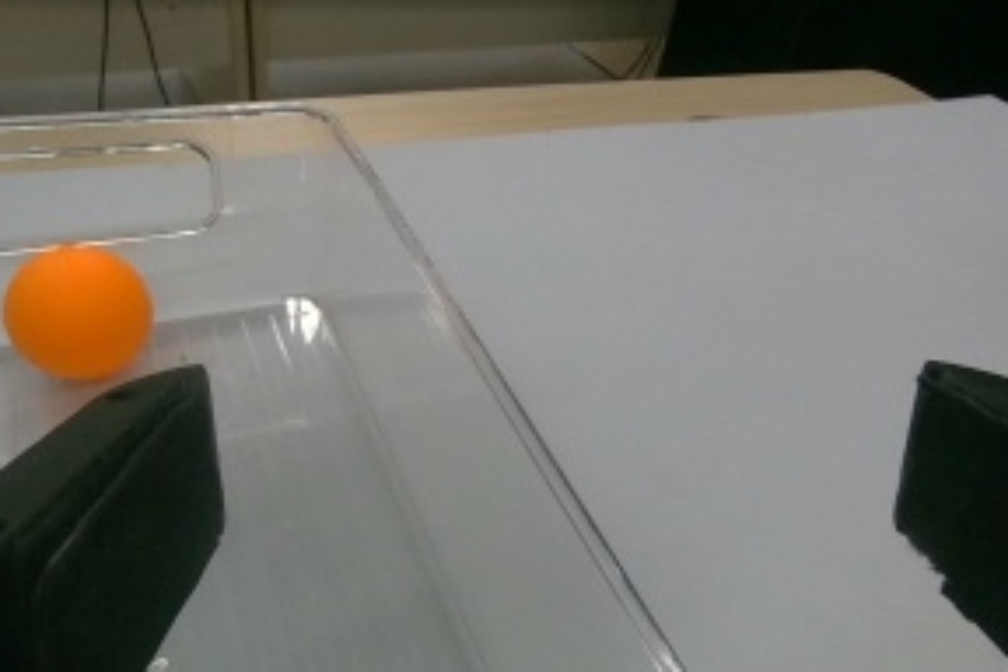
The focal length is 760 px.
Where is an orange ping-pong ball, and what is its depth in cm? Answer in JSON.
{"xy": [78, 302], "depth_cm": 22.4}
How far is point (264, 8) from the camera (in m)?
1.372
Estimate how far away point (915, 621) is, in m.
0.223
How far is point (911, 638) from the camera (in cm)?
21.8
